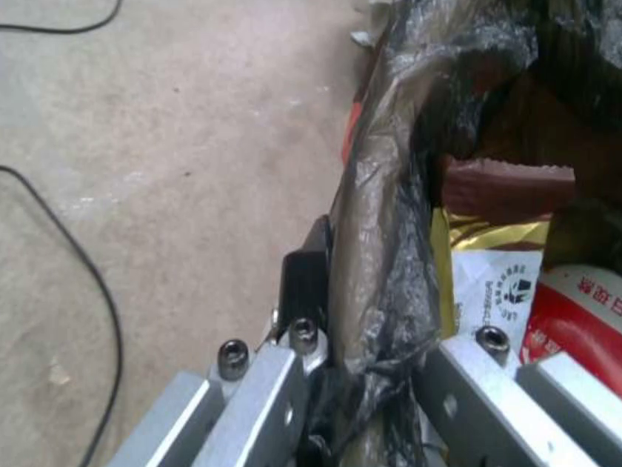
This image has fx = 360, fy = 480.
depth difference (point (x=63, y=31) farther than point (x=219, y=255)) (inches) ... 7.9
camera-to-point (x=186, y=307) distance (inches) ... 18.4
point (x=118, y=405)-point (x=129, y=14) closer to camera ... point (x=118, y=405)
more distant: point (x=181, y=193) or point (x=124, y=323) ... point (x=181, y=193)
